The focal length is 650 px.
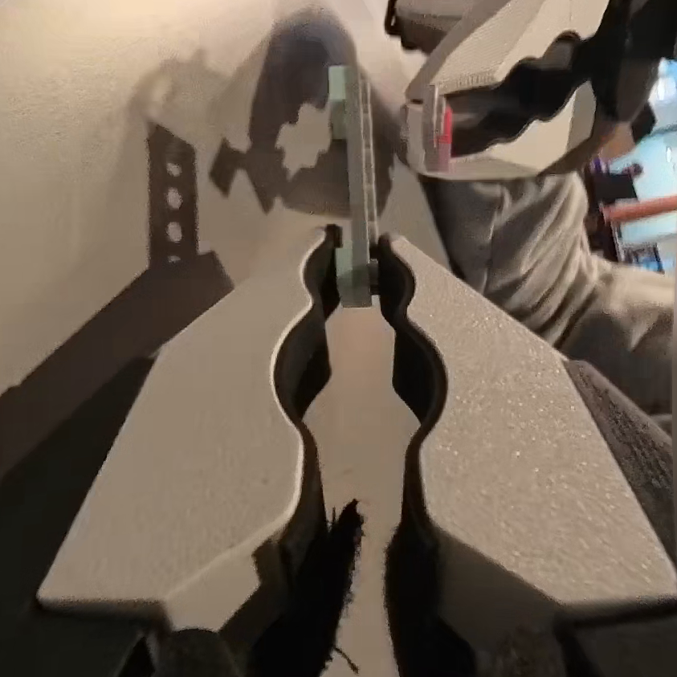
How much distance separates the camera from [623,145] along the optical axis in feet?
11.906

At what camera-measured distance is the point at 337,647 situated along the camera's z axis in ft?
0.595

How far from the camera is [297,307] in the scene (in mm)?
106

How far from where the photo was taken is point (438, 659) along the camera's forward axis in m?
0.219

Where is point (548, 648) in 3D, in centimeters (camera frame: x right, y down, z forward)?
(2.0, 2.8, 6.1)

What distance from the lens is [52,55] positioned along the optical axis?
0.390ft

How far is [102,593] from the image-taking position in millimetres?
67

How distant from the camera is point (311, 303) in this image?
0.107m

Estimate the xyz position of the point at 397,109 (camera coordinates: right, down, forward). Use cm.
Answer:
(3.3, -12.3, 33.5)

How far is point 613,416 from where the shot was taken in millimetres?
85

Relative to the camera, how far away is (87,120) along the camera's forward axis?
125 millimetres
